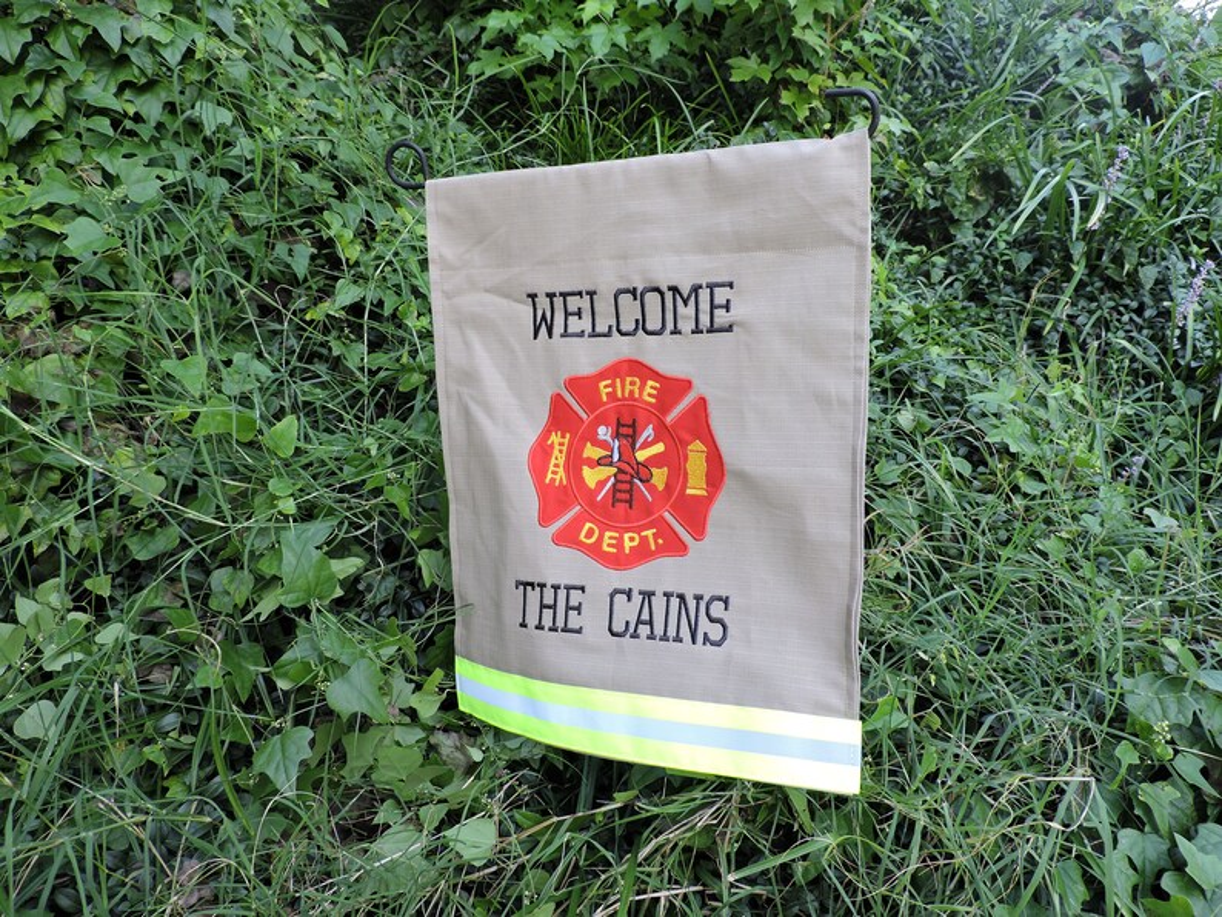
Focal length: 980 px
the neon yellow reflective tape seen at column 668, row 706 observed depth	0.668 m
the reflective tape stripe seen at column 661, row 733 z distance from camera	0.669 m
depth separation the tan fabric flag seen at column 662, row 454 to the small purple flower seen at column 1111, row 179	0.416 m
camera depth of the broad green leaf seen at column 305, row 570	0.745 m
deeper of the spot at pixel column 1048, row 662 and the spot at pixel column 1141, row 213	the spot at pixel column 1141, row 213
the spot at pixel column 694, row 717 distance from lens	0.661 m
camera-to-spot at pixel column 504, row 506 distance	0.729 m
